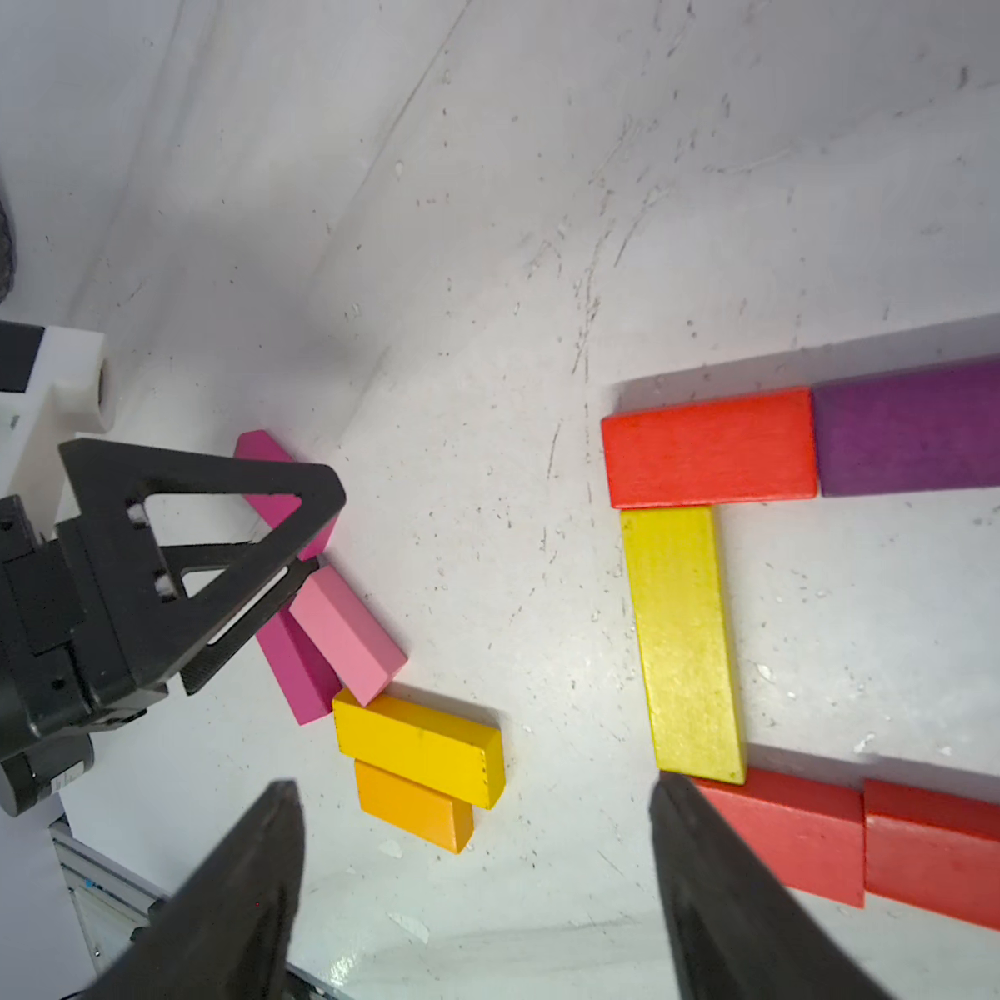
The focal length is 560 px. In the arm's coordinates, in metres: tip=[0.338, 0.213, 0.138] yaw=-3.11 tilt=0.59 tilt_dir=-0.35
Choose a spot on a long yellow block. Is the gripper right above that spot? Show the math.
Long yellow block: at (686, 645)
Going straight down, the gripper lands at: (652, 579)
Error right in the picture: about 0.012 m
Error up in the picture: about -0.019 m
Picture right, in the arm's axes = (cos(yaw), sin(yaw)) = (cos(-3.11), sin(-3.11)) = (-1.000, -0.032)
Picture up, in the arm's axes = (-sin(yaw), cos(yaw)) = (0.032, -1.000)
Move = error right * picture right + error up * picture up = 0.012 * (-1.000, -0.032) + (-0.019) * (0.032, -1.000) = (-0.013, 0.019) m
Goal = tip + move = (0.338, 0.213) + (-0.013, 0.019) = (0.325, 0.232) m
Length of the move = sqrt((-0.013)^2 + 0.019^2) = 0.023 m
Lined up (within 0.02 m)? 0.023 >= 0.02, so no
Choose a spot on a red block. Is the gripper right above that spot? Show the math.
Red block: at (709, 447)
Going straight down, the gripper lands at: (652, 579)
Error right in the picture: about 0.013 m
Error up in the picture: about 0.043 m
Picture right, in the arm's axes = (cos(yaw), sin(yaw)) = (cos(-3.11), sin(-3.11)) = (-1.000, -0.032)
Picture up, in the arm's axes = (-sin(yaw), cos(yaw)) = (0.032, -1.000)
Move = error right * picture right + error up * picture up = 0.013 * (-1.000, -0.032) + 0.043 * (0.032, -1.000) = (-0.012, -0.043) m
Goal = tip + move = (0.338, 0.213) + (-0.012, -0.043) = (0.326, 0.170) m
Length of the move = sqrt((-0.012)^2 + (-0.043)^2) = 0.045 m
Lined up (within 0.02 m)? 0.045 >= 0.02, so no
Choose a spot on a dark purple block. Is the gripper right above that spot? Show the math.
Dark purple block: at (972, 421)
Going straight down, the gripper lands at: (652, 579)
Error right in the picture: about 0.072 m
Error up in the picture: about 0.055 m
Picture right, in the arm's axes = (cos(yaw), sin(yaw)) = (cos(-3.11), sin(-3.11)) = (-1.000, -0.032)
Picture up, in the arm's axes = (-sin(yaw), cos(yaw)) = (0.032, -1.000)
Move = error right * picture right + error up * picture up = 0.072 * (-1.000, -0.032) + 0.055 * (0.032, -1.000) = (-0.070, -0.057) m
Goal = tip + move = (0.338, 0.213) + (-0.070, -0.057) = (0.268, 0.156) m
Length of the move = sqrt((-0.070)^2 + (-0.057)^2) = 0.090 m
Lined up (within 0.02 m)? 0.090 >= 0.02, so no
